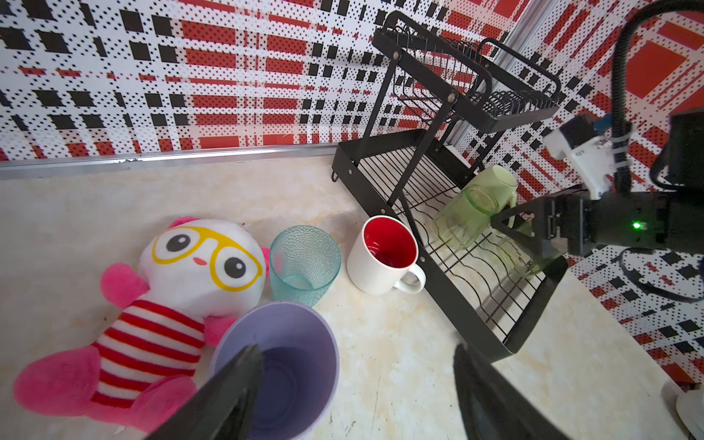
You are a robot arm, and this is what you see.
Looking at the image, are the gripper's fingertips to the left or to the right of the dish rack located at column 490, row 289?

left

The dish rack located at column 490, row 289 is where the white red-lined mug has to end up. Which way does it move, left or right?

right

